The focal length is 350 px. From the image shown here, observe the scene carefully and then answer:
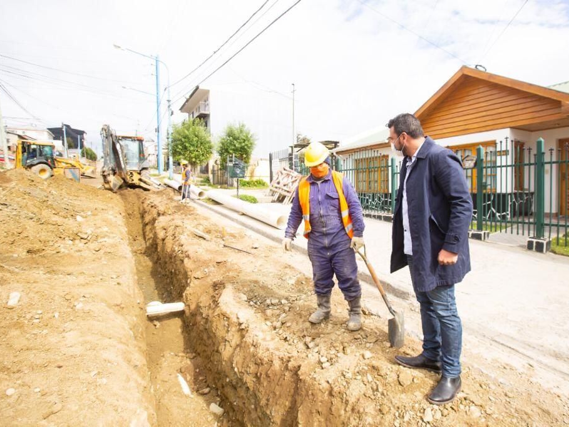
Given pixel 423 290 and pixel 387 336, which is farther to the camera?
pixel 387 336

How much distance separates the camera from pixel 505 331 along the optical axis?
3.36 m

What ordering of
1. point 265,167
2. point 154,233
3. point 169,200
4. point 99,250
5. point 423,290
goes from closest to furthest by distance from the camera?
1. point 423,290
2. point 99,250
3. point 154,233
4. point 169,200
5. point 265,167

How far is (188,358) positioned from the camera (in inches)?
188

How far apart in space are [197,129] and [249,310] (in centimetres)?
2771

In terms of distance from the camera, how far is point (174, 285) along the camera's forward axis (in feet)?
22.2

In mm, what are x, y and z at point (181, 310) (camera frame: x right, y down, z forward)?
(-1618, 1520, 5510)

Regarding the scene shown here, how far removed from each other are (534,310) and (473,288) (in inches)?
32.1

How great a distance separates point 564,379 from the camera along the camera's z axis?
2.62 meters

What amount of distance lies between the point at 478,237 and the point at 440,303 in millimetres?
6047

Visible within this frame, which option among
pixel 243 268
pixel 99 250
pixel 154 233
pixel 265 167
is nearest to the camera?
pixel 243 268

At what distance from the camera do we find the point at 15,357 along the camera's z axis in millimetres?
2929

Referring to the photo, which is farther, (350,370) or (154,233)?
(154,233)

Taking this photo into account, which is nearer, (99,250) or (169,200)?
(99,250)

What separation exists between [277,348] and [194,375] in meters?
1.79

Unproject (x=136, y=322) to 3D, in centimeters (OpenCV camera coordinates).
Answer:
(-191, 140, 454)

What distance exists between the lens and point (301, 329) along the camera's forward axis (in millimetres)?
3418

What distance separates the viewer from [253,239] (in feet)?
25.6

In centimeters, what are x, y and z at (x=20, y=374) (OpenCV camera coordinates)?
(-204, 125, 277)

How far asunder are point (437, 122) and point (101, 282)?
1150cm

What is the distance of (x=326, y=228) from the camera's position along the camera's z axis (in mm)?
3239

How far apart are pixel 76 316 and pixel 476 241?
7171 mm

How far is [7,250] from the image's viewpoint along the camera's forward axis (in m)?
5.99
